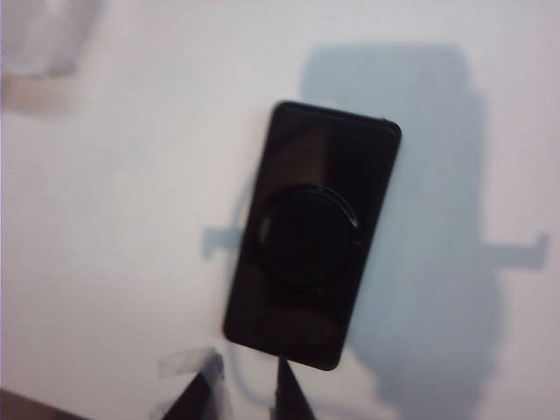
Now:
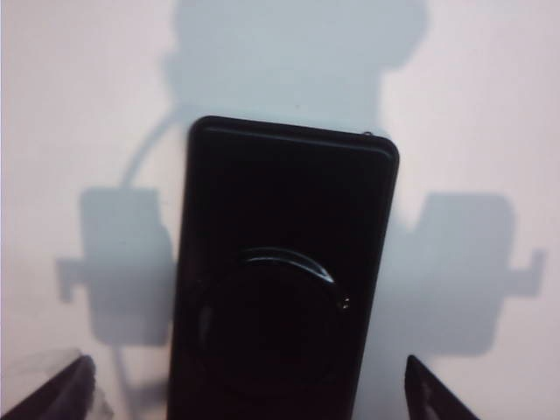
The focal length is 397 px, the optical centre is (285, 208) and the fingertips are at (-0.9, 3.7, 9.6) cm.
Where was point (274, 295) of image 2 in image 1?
[312, 215]
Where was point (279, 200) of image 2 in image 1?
[323, 156]
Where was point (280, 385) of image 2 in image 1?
[307, 278]
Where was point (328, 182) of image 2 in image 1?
[354, 147]
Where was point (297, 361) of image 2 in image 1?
[320, 263]
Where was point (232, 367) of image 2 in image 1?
[277, 261]
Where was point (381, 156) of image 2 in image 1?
[388, 132]
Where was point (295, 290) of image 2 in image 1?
[325, 214]
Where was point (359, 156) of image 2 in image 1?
[375, 131]
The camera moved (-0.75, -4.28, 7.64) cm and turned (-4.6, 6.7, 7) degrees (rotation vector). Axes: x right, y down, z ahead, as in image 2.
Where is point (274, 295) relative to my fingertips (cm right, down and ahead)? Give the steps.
Match in image 1: (312, 215)
Lens distortion: small
Corrected for the turn = (312, 215) rotated by (4.6, -6.7, -7) degrees = (264, 183)
Shift in y = 183 − 295 = -112 px
Pixels from centre = 183 − 208 = -25 px
Depth = (focal length × move down − pixels from centre × move ahead) ÷ shift = (397 × (-4.28) − (-25) × 7.64) ÷ (-112) = (-1699.16 − (-191)) ÷ (-112) = -1508.16 ÷ (-112) = 13.5 cm
Right of the camera = (x − centre x) × depth ÷ focal length = (274 − 285) × 13.5 ÷ 397 = -0.4 cm
Down from the camera = (y − centre y) × depth ÷ focal length = (295 − 208) × 13.5 ÷ 397 = 3.0 cm
Offset = (right, down, depth) − fingertips = (-0.4, 3.0, 13.5) − (-0.9, 3.7, 9.6) = (0.5, -0.7, 3.9) cm
Between the fingers? no
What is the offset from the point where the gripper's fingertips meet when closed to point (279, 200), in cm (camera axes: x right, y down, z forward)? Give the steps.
Match in image 1: (323, 156)
Lens distortion: small
Corrected for the turn = (323, 156) rotated by (4.6, -6.7, -7) degrees = (268, 122)
Shift in y = 122 − 200 = -78 px
Pixels from centre = 122 − 208 = -86 px
Depth = (focal length × move down − pixels from centre × move ahead) ÷ shift = (397 × (-4.28) − (-86) × 7.64) ÷ (-78) = (-1699.16 − (-657.04)) ÷ (-78) = -1042.12 ÷ (-78) = 13.4 cm
Right of the camera = (x − centre x) × depth ÷ focal length = (279 − 285) × 13.4 ÷ 397 = -0.2 cm
Down from the camera = (y − centre y) × depth ÷ focal length = (200 − 208) × 13.4 ÷ 397 = -0.3 cm
Offset = (right, down, depth) − fingertips = (-0.2, -0.3, 13.4) − (-0.9, 3.7, 9.6) = (0.7, -4.0, 3.8) cm
Between the fingers? no
